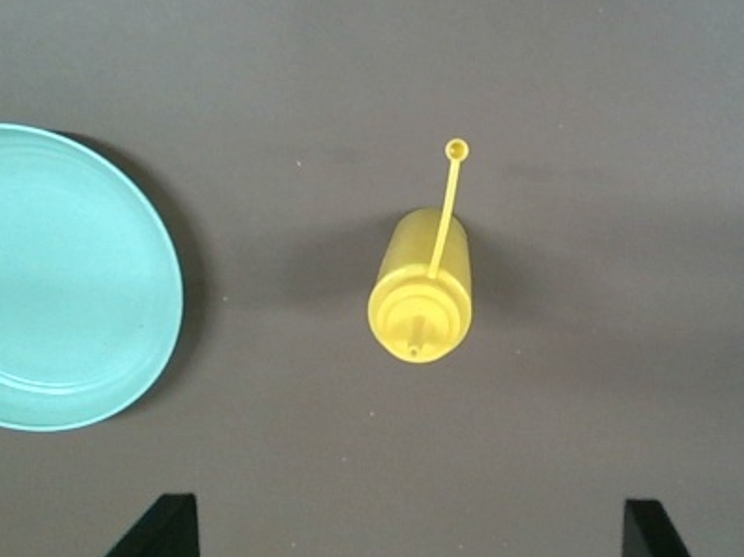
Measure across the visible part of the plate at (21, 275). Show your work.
Actual size ≈ 19.5 cm
Opposite edges: (22, 128), (22, 428)
Apparent size = 428 − 128 = 300 px
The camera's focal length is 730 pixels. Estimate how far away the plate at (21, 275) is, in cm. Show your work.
Depth = focal length × actual size ÷ apparent size = 730 × 19.5 ÷ 300 = 47.5 cm
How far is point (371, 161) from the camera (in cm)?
45.3
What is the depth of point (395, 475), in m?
0.509
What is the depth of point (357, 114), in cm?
44.5
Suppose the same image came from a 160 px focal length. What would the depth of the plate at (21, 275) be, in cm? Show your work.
Depth = focal length × actual size ÷ apparent size = 160 × 19.5 ÷ 300 = 10.4 cm
